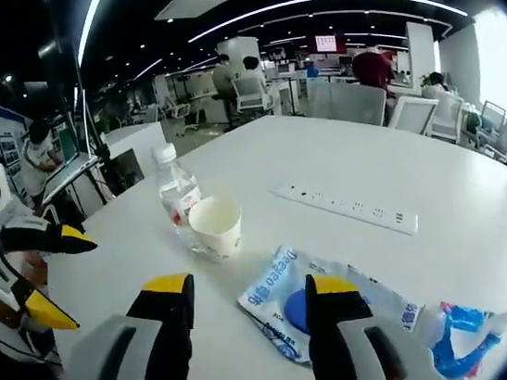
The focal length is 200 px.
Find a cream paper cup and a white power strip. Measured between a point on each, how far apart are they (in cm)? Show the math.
Cream paper cup: at (215, 217), depth ~ 26.2 cm
White power strip: at (397, 220), depth ~ 27.8 cm
Gap across the image ~ 31.9 cm
Depth gap = 27.8 - 26.2 = 1.6 cm
Total distance = sqrt(gap across the image**2 + depth gap**2) = sqrt(31.9**2 + 1.6**2) = 31.9 cm
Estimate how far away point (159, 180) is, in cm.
25.9
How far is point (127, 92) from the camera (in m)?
4.323
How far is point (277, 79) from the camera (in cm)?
353.0
